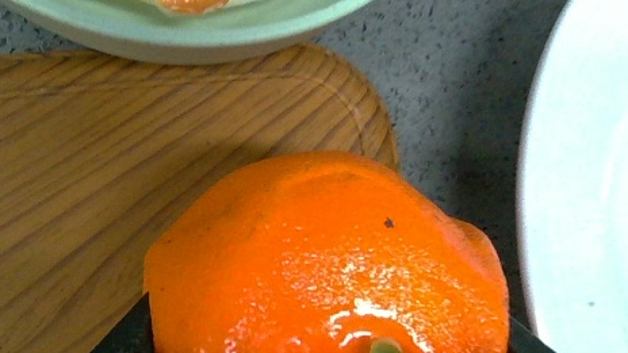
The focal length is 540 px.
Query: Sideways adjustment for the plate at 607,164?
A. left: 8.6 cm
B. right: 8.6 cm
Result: B
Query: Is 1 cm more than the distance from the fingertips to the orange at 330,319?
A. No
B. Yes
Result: A
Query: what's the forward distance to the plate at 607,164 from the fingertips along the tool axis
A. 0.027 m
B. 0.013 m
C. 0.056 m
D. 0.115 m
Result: C
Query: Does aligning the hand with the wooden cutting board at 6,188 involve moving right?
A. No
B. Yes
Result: A
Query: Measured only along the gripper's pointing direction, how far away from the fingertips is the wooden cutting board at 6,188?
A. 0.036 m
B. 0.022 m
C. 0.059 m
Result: A
